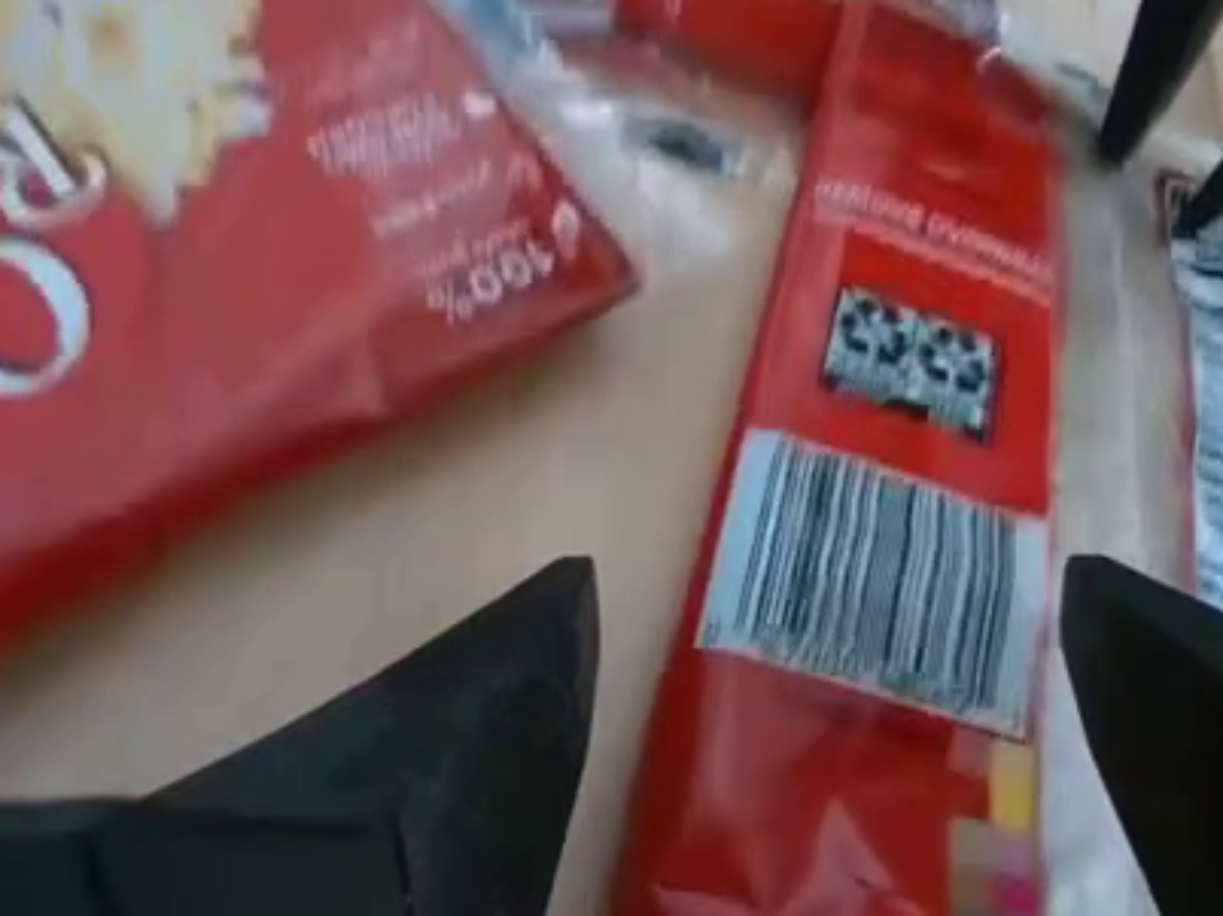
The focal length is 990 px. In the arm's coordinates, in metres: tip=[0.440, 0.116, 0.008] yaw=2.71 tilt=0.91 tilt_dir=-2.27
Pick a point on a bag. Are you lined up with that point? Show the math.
Bag: at (871, 506)
Where the gripper would land if lowered straight down: (827, 604)
Gap right in the picture ≈ 0.006 m
Gap up in the picture ≈ 0.013 m
Picture right, in the arm's axes = (cos(yaw), sin(yaw)) = (cos(2.71), sin(2.71)) = (-0.908, 0.418)
Picture up, in the arm's axes = (-sin(yaw), cos(yaw)) = (-0.418, -0.908)
Move = gap right × picture right + gap up × picture up = 0.006 × (-0.908, 0.418) + 0.013 × (-0.418, -0.908) = (-0.011, -0.009) m
Goal = tip + move = (0.440, 0.116) + (-0.011, -0.009) = (0.429, 0.107) m
Distance to move = √((-0.011)² + (-0.009)²) = 0.014 m
Lined up (within 0.02 m)? 0.014 < 0.02, so yes
